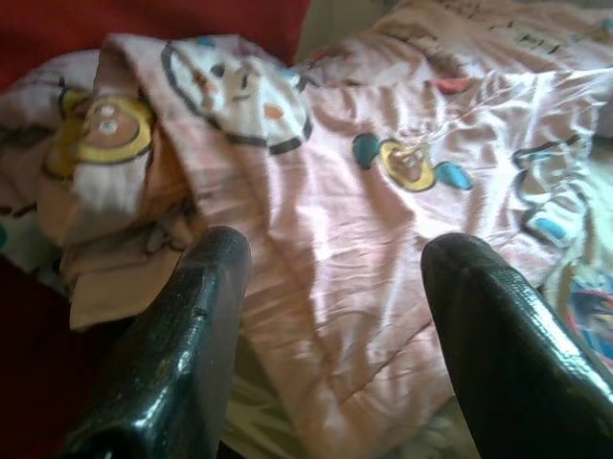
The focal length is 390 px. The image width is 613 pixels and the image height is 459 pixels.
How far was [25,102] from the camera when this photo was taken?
377 millimetres

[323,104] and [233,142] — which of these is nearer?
[233,142]

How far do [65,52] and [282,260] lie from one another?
13.69 inches

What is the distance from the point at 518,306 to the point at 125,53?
38.9 centimetres

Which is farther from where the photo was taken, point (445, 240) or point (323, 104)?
point (323, 104)

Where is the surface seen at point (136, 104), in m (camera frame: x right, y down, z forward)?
(-0.149, -0.109, 0.333)

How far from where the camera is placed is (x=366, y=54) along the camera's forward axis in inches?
28.70

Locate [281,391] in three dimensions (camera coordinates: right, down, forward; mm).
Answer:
(-22, 127, 303)

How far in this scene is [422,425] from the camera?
10.83 inches

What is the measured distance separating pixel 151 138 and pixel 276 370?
21.8cm

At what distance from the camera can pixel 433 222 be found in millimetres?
378

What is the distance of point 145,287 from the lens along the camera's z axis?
34.6 cm

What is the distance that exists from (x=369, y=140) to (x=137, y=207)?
260 mm

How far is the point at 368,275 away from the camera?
0.329m

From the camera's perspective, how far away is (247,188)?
343 millimetres

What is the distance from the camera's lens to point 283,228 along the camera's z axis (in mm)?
337

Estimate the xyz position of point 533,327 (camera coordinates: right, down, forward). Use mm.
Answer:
(35, 15, 60)

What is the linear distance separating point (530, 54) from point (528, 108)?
14.82 inches

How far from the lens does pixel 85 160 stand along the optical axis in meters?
0.296

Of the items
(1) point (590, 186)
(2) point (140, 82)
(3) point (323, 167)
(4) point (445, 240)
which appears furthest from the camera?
(1) point (590, 186)

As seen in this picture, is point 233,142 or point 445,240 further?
point 233,142

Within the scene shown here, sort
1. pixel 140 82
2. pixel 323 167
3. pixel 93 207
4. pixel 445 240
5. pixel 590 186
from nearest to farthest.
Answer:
1. pixel 445 240
2. pixel 93 207
3. pixel 140 82
4. pixel 323 167
5. pixel 590 186

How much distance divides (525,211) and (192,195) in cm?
33.3
